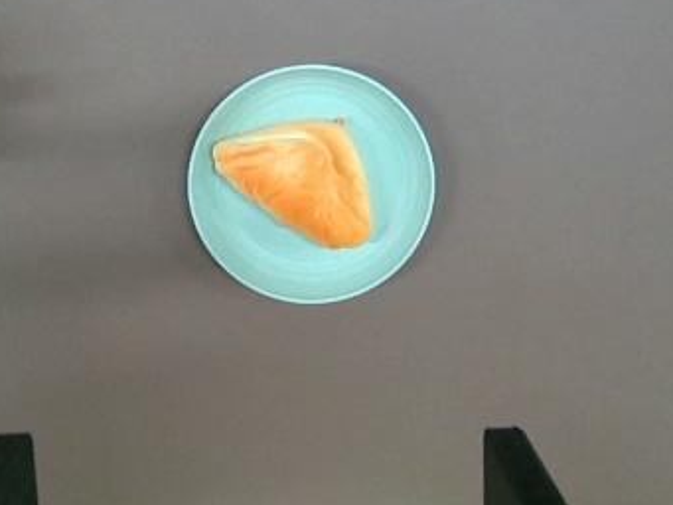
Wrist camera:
Along the viewing direction, how far away is the plate (millimeters)? No need to be exact. About 635 millimetres
Tell me if the plate is wider than 300 millimetres. No
